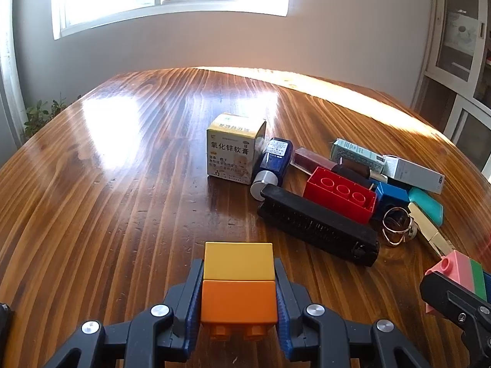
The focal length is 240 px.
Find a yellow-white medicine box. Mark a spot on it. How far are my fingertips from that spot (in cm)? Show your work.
Where the fingertips would meet: pixel (234, 265), depth: about 13.1 cm
Yellow-white medicine box: pixel (235, 154), depth: about 20.3 cm
Forward = object depth - fingertip depth = 20.3 - 13.1 = 7.2 cm
Right of the fingertips: about 0.0 cm
Down from the fingertips: about -7.9 cm
Total distance = sqrt(forward^2 + right^2 + down^2) = sqrt(7.2^2 + 0.0^2 + (-7.9)^2) = 10.7 cm
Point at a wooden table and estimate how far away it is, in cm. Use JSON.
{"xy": [104, 198], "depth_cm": 20.1}
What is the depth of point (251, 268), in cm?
10.0
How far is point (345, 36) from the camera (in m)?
0.93
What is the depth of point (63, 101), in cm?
108.7
